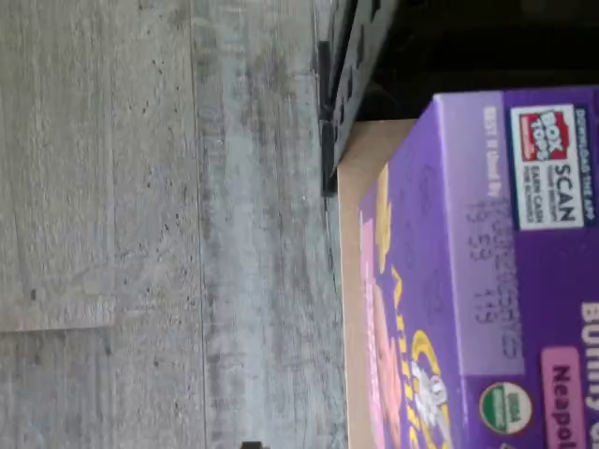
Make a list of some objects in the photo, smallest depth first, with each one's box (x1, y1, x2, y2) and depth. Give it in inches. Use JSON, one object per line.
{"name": "purple cracker box", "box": [359, 88, 599, 449], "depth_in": 4.4}
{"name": "brown cardboard sheet", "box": [338, 121, 415, 449], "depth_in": 12.6}

